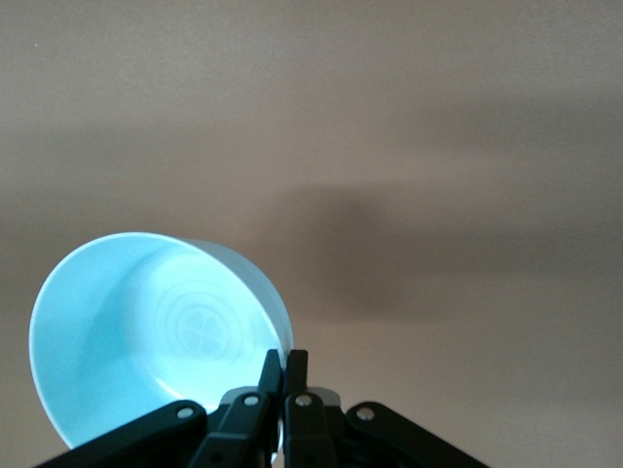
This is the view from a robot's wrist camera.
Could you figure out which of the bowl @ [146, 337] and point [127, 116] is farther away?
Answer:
point [127, 116]
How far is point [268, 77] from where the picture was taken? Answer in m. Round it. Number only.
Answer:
0.27
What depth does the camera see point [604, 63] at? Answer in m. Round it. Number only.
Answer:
0.24
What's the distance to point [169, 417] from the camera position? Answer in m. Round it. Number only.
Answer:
0.11
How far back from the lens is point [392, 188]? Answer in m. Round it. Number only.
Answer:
0.29
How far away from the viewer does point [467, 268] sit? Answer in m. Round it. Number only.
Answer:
0.30
